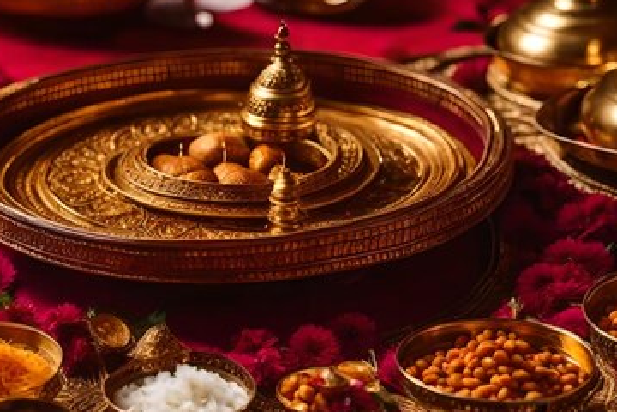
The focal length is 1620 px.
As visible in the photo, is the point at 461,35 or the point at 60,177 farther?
the point at 461,35

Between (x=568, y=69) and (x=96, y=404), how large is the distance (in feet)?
4.03

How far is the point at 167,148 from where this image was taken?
102 inches

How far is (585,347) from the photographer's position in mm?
2000

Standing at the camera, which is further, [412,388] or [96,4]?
[96,4]

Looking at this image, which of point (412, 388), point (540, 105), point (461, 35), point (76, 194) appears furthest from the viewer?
point (461, 35)

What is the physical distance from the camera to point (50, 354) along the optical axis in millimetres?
1995

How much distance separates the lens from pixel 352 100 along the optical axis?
2.82 metres

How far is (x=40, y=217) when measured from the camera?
7.30ft

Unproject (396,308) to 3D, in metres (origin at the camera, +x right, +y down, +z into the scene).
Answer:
(0.12, 0.14, 2.20)

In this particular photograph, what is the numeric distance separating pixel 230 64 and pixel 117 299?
0.78m

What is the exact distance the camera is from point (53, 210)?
236 cm

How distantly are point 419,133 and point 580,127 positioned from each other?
28 centimetres

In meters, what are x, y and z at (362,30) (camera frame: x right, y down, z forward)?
(0.11, -0.37, 3.39)

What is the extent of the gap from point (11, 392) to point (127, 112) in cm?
92

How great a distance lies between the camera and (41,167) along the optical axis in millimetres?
2530

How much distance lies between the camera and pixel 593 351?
2.07 m

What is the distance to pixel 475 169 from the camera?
2.37 metres

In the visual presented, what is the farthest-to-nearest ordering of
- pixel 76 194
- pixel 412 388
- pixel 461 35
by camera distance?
pixel 461 35 → pixel 76 194 → pixel 412 388

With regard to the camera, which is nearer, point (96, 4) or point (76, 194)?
point (76, 194)

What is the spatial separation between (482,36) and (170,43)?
632 millimetres

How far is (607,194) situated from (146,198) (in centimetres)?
73

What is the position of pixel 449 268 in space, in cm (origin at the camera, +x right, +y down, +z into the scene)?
(20, 9, 229)
